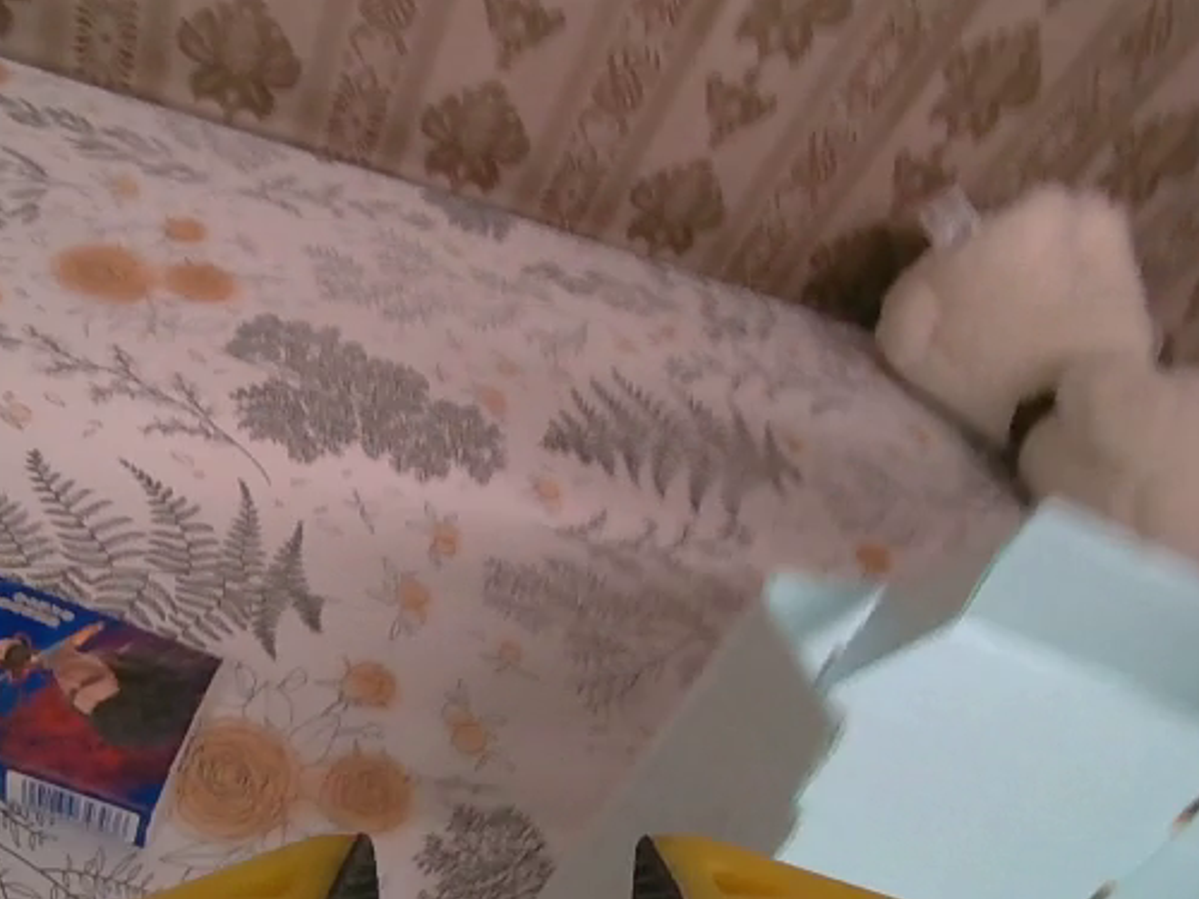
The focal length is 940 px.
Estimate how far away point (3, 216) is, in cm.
40.1
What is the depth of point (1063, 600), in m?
0.197
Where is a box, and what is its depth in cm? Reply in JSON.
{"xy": [32, 701], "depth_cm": 24.3}
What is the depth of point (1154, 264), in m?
0.670
